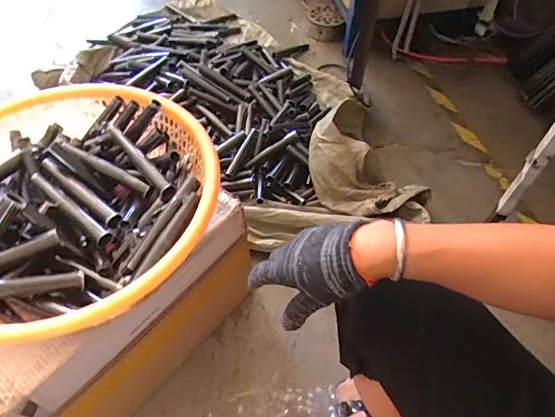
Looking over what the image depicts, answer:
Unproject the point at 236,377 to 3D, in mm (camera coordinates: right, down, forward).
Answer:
(-78, 324, 799)

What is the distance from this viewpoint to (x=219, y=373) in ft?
2.65

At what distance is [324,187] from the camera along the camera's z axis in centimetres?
101.4

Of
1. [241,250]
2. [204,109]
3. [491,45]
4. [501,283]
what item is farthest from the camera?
[491,45]

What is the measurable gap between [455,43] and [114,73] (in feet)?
3.72

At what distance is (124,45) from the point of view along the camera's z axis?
4.474 feet

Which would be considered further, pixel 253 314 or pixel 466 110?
pixel 466 110

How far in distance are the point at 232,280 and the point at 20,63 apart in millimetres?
1124

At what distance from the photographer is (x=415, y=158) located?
1.16m

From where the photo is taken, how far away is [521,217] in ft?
3.34

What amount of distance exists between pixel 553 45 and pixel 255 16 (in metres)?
0.99

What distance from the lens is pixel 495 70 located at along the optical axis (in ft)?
4.44

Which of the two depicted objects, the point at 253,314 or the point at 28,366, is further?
the point at 253,314

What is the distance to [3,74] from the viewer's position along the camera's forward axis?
1.38 meters

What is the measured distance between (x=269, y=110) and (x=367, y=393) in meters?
0.82

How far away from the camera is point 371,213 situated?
0.91 meters

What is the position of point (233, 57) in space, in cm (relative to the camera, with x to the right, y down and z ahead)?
(-13.1, -44.6, 128.1)

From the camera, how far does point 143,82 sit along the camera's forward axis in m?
1.19

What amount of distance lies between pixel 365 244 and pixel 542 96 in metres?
1.17

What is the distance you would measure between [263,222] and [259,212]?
24mm

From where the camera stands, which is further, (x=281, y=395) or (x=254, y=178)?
(x=254, y=178)

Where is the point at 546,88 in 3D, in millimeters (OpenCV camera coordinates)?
(784, -347, 1267)

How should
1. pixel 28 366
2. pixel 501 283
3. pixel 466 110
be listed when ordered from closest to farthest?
pixel 501 283
pixel 28 366
pixel 466 110
